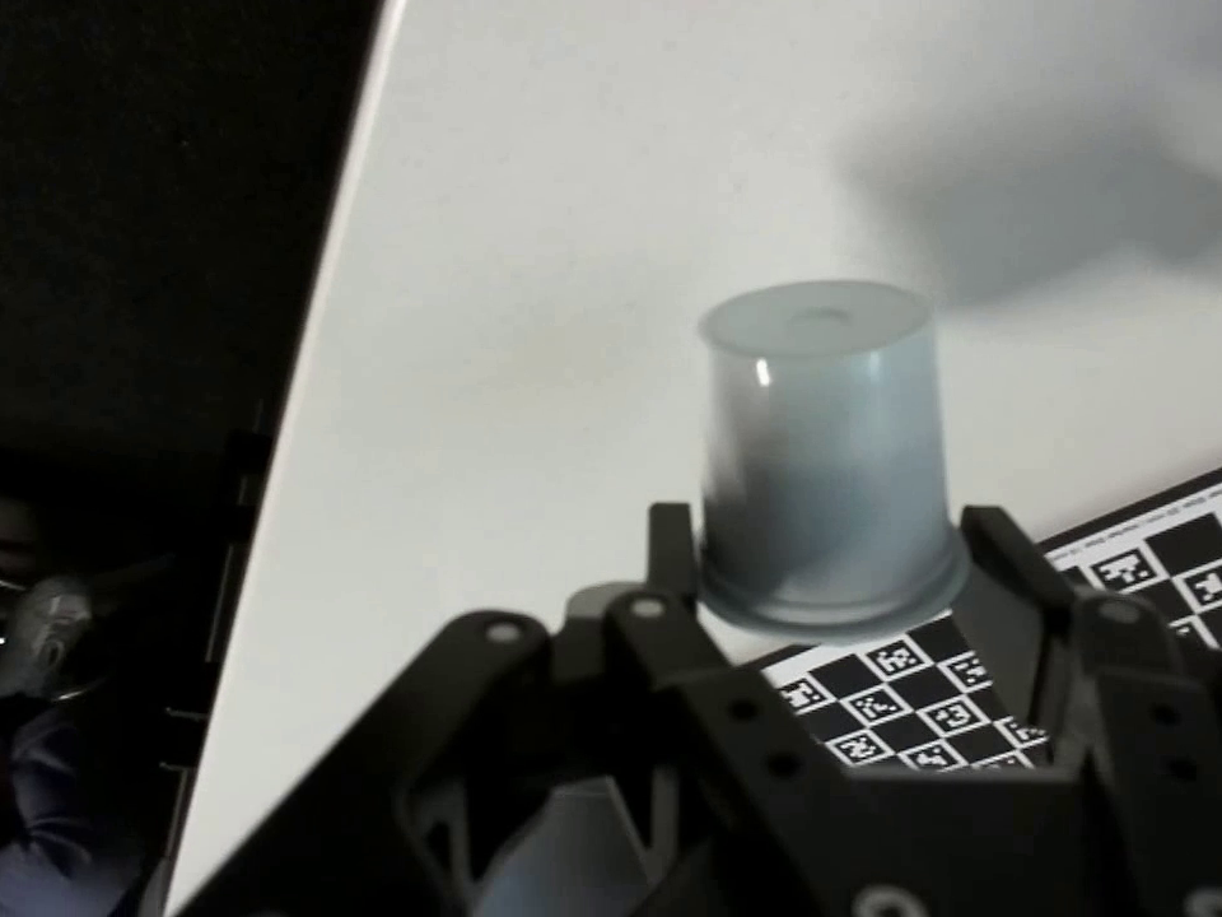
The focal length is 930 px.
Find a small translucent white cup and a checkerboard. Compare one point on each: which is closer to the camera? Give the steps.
Small translucent white cup: pixel (826, 445), depth ≈ 13.8 cm
Checkerboard: pixel (1221, 575), depth ≈ 28.8 cm
Comparison: 13.8 < 28.8
Closer to the camera: small translucent white cup
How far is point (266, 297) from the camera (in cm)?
135.2
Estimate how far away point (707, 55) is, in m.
0.151
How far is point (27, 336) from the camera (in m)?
1.379
